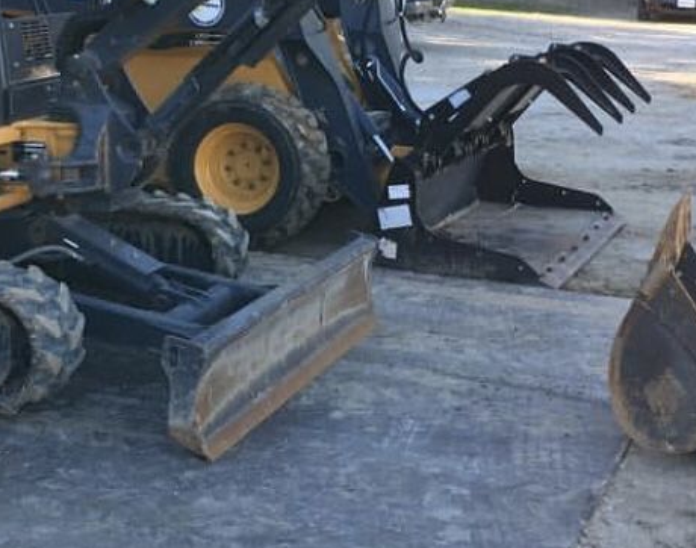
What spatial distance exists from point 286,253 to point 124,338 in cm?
301

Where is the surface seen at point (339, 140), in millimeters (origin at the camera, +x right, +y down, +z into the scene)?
(-56, -829, 8549)

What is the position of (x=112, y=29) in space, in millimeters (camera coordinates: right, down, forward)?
(-1007, -1047, 5832)

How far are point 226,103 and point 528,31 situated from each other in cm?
1759

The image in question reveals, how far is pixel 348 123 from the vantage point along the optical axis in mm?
8505

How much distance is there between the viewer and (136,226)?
6818 millimetres

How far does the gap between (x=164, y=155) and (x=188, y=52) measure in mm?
2574

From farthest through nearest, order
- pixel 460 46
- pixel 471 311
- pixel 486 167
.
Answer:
1. pixel 460 46
2. pixel 486 167
3. pixel 471 311

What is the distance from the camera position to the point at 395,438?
5.54 meters

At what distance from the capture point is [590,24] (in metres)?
27.8

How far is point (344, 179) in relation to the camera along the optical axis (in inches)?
339

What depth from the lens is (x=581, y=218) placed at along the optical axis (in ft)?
31.3

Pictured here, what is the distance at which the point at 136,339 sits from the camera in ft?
18.5

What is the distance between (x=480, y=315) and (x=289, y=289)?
1.87 m

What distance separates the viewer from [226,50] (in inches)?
242

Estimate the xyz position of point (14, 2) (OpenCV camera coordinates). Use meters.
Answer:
(-1.73, -1.41, 7.01)

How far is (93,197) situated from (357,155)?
2.79 m

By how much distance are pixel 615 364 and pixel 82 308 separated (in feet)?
7.04

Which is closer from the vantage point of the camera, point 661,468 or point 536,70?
point 661,468

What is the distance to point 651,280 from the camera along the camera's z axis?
5.14m

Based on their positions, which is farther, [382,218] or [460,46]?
[460,46]

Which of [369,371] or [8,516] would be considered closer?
[8,516]

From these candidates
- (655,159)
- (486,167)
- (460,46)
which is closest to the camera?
(486,167)
